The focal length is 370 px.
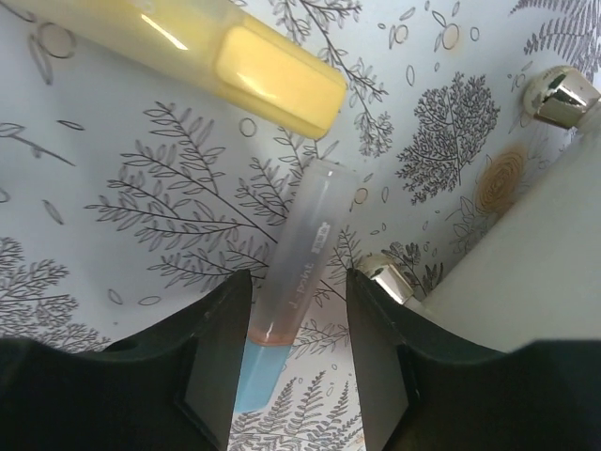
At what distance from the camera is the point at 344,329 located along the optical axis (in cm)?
20.4

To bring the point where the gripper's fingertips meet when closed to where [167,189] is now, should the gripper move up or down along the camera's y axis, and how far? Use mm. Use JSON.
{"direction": "up", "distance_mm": 32}

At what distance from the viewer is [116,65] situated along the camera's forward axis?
0.097m

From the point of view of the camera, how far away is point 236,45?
0.093 metres

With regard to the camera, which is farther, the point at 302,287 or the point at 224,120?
the point at 302,287

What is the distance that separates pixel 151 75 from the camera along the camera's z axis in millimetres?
102

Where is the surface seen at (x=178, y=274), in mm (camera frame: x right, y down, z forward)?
(-45, 17, 137)

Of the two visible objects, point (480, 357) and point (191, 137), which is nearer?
point (480, 357)

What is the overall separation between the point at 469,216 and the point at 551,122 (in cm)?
6.1

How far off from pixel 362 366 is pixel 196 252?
0.231ft

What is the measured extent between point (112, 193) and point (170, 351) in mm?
67

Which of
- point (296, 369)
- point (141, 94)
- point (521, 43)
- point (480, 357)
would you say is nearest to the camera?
point (480, 357)

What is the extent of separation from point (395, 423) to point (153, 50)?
100mm

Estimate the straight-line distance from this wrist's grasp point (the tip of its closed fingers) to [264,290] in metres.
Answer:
0.015

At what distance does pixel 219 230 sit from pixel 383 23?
9.4cm

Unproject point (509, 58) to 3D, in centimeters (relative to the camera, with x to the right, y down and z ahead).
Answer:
(9.5, -7.8, 16.6)

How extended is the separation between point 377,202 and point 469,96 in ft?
0.206

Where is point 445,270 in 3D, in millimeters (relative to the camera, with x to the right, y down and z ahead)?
(89, 25, 225)

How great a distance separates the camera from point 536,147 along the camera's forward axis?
0.211 m

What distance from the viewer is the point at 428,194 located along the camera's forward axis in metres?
0.184

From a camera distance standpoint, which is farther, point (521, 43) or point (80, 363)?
point (521, 43)

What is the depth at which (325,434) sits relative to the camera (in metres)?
0.253

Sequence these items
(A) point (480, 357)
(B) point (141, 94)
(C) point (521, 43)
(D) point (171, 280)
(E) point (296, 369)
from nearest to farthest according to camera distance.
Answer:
(A) point (480, 357), (B) point (141, 94), (D) point (171, 280), (C) point (521, 43), (E) point (296, 369)

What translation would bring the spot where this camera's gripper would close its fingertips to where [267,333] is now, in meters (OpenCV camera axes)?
(-0.013, 0.024, 0.003)

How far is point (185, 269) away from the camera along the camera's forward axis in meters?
0.137

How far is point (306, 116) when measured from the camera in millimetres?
112

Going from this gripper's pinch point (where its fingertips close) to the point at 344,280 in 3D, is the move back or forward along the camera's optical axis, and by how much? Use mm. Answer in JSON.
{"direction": "forward", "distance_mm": 35}
